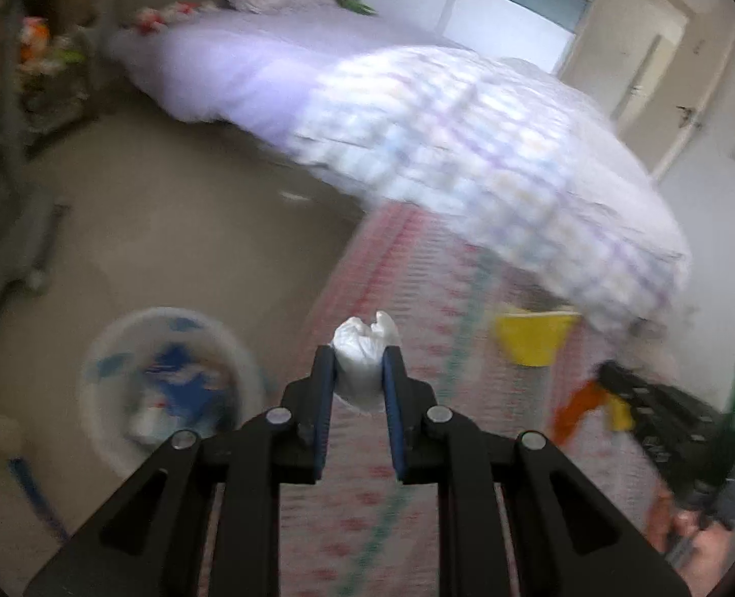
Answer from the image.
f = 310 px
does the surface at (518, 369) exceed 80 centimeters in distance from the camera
nope
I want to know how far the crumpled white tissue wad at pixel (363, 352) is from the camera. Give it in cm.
Looks like 12.8 centimeters.
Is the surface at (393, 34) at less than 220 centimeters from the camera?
yep
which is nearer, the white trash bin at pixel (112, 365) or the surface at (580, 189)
The white trash bin at pixel (112, 365) is closest.
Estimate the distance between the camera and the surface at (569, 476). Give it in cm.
Depth: 5.1 centimeters.
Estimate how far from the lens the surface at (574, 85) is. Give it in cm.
Its depth is about 148.1 centimeters.
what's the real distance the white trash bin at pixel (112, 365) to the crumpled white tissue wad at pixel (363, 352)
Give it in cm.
Around 27.4 centimeters, point to point.
